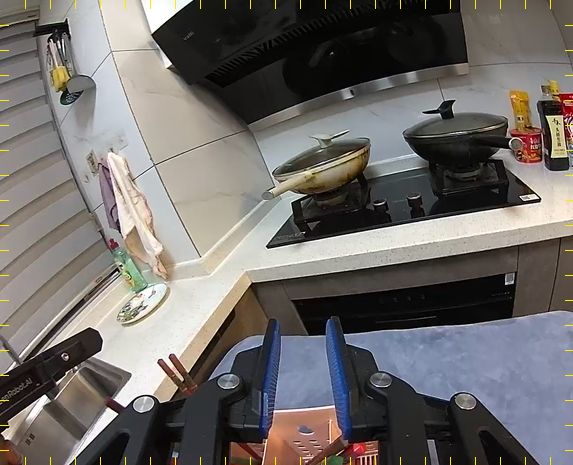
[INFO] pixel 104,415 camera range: 14.8 inches
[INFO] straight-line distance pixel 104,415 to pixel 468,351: 26.3 inches
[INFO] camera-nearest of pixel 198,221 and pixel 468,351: pixel 468,351
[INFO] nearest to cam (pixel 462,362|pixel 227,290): pixel 462,362
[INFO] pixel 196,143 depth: 33.9 inches
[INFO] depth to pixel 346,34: 28.1 inches
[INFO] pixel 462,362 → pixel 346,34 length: 36.1 inches
